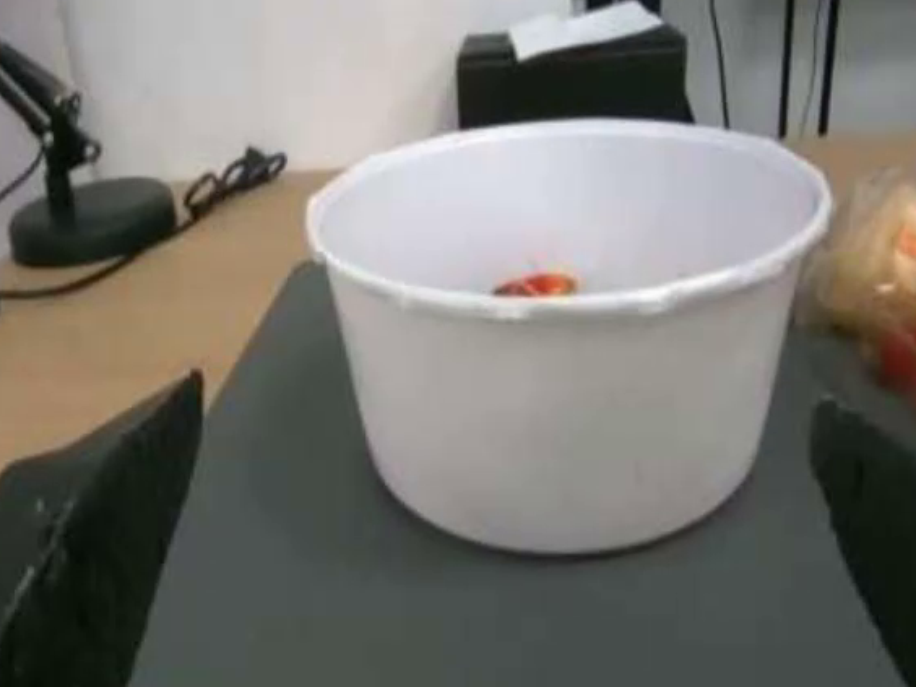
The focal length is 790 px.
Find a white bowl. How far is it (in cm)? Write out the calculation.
Location: (591, 418)
Edges: (347, 358), (787, 316)
Span in the image = sqrt((787 - 347)**2 + (358 - 316)**2) = 442 px
True span ~ 17.1 cm
Distance from the camera = focal length * true span / span in the image = 790 * 17.1 / 442 = 30.6 cm
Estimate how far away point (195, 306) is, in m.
0.570
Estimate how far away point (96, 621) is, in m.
0.093
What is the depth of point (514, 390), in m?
0.276
